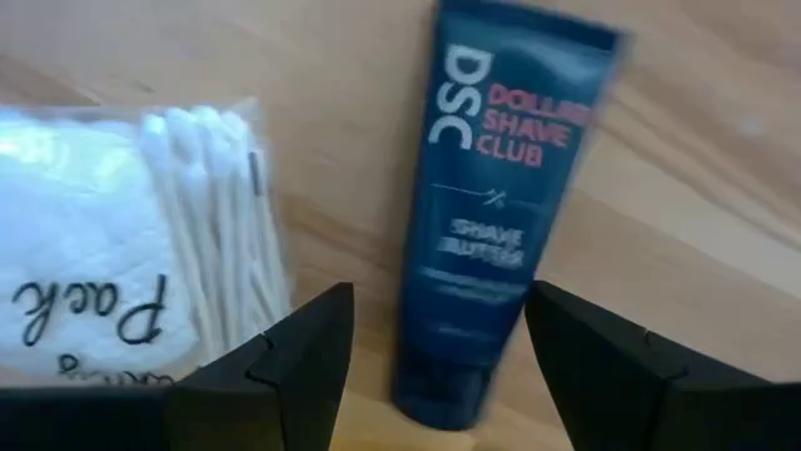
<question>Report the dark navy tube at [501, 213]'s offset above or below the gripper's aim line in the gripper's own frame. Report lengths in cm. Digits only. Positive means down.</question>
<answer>-3</answer>
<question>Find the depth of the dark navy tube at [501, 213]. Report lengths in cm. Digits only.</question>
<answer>9</answer>
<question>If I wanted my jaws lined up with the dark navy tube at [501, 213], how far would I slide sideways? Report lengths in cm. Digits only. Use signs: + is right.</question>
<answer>1</answer>
